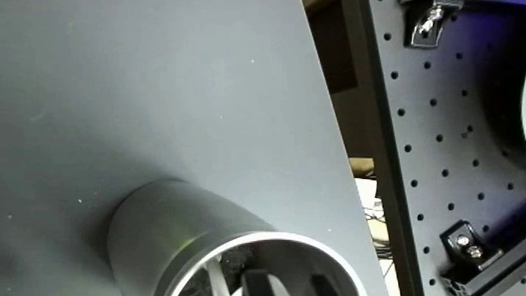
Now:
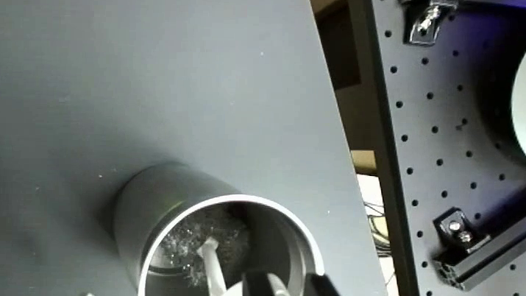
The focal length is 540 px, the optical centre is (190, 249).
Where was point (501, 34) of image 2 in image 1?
[506, 34]
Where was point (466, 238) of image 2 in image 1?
[476, 253]
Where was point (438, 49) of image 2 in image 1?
[441, 52]
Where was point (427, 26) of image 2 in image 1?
[428, 27]
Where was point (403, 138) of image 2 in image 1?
[406, 148]
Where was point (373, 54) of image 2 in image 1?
[371, 58]
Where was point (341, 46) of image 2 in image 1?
[335, 49]
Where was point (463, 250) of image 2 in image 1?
[473, 267]
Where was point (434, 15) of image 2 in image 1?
[437, 16]
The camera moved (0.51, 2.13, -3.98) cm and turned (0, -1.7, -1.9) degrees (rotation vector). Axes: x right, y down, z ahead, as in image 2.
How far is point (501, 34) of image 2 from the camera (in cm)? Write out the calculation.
Match in image 1: (506, 34)
Lens distortion: small
Corrected for the turn = (506, 34) rotated by (0, 1.7, 1.9) degrees = (535, 41)
Parallax in x = 535 - 501 = 34 px
Pixels from centre = 535 - 190 = 345 px
Depth = (focal length * move right - pixels from centre * move ahead) / parallax = (540 * 0.51 - 345 * (-3.98)) / 34 = (275.4 - (-1373.1)) / 34 = 1648.5 / 34 = 48.5 cm
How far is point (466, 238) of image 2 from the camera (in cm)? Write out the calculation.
Match in image 1: (476, 253)
Lens distortion: small
Corrected for the turn = (476, 253) rotated by (0, 1.7, 1.9) degrees = (497, 263)
Parallax in x = 497 - 466 = 31 px
Pixels from centre = 497 - 190 = 307 px
Depth = (focal length * move right - pixels from centre * move ahead) / parallax = (540 * 0.51 - 307 * (-3.98)) / 31 = (275.4 - (-1221.86)) / 31 = 1497.26 / 31 = 48.3 cm
